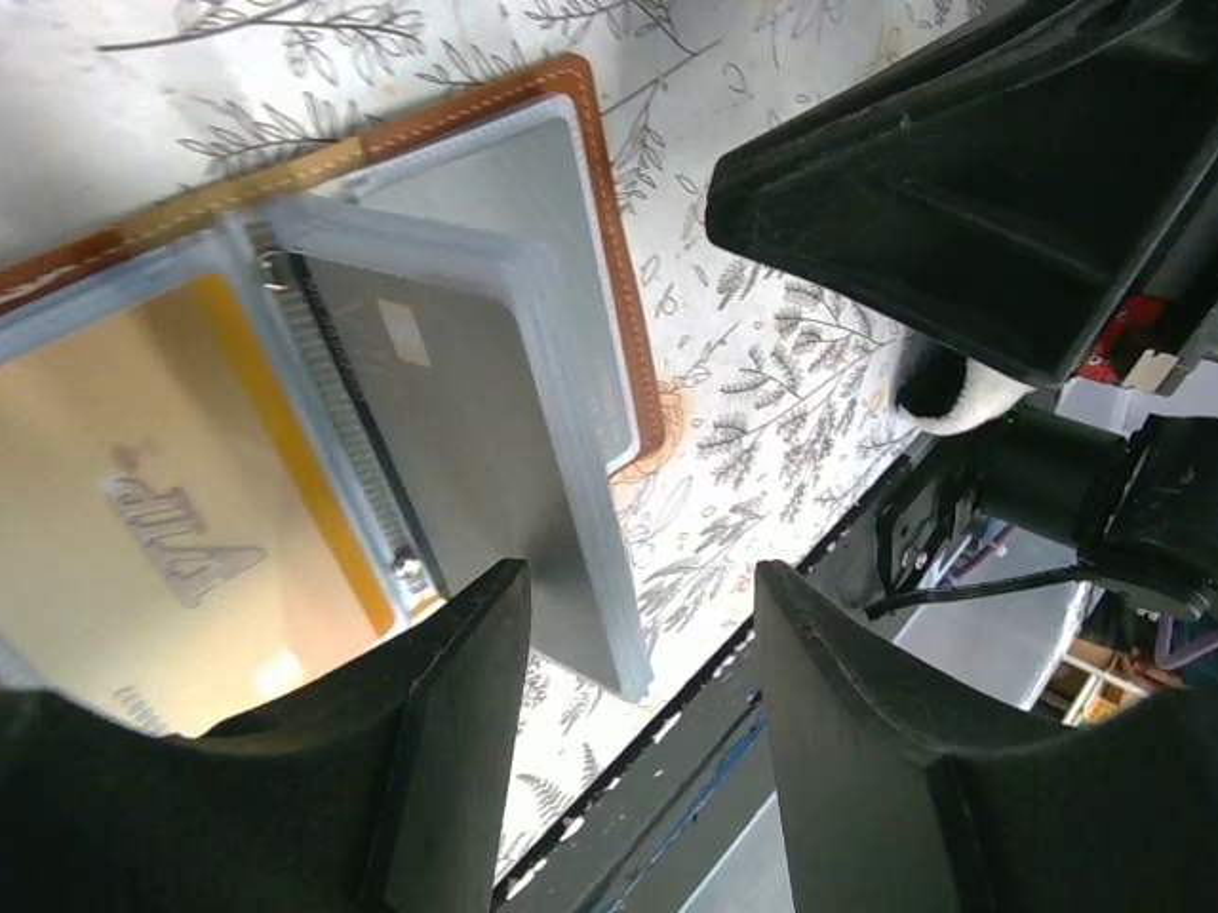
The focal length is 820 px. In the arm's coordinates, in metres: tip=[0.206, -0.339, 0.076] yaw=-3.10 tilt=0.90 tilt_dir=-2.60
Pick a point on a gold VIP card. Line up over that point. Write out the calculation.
Gold VIP card: at (99, 484)
Where the gripper would land: (441, 458)
Offset right in the picture: about -0.066 m
Offset up in the picture: about 0.024 m (as if seen from straight overhead; perspective puts the point's pixel below the landing spot)
Picture right, in the arm's axes = (cos(yaw), sin(yaw)) = (cos(-3.10), sin(-3.10)) = (-0.999, -0.042)
Picture up, in the arm's axes = (-sin(yaw), cos(yaw)) = (0.042, -0.999)
Move = offset right * picture right + offset up * picture up = -0.066 * (-0.999, -0.042) + 0.024 * (0.042, -0.999) = (0.067, -0.021) m
Target = tip + move = (0.206, -0.339) + (0.067, -0.021) = (0.273, -0.360) m
Length of the move = sqrt(0.067^2 + (-0.021)^2) = 0.070 m
Lined up before the move (within 0.02 m)? 0.070 >= 0.02, so no
